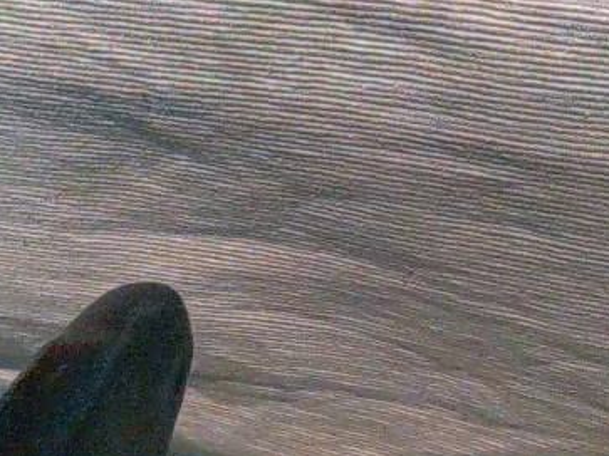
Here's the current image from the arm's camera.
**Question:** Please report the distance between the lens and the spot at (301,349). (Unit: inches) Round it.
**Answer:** 8 in

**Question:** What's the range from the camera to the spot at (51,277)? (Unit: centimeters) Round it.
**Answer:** 20 cm

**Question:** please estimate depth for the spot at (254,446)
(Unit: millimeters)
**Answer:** 224 mm

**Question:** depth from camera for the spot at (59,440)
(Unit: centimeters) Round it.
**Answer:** 7 cm

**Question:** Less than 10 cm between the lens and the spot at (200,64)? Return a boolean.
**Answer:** false

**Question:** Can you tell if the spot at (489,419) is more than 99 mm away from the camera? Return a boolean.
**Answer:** true

